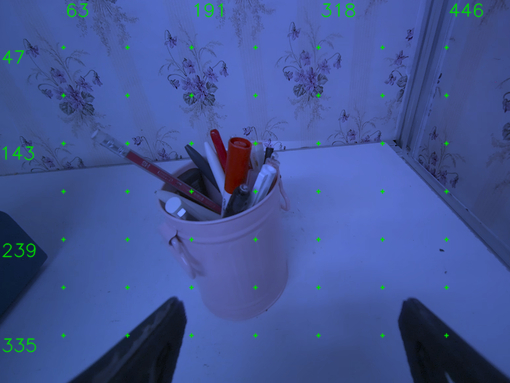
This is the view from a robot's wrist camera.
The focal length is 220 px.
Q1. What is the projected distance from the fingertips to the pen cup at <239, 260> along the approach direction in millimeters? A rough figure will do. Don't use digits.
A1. Sixty-two millimetres.

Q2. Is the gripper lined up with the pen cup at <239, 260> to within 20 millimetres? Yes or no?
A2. No.

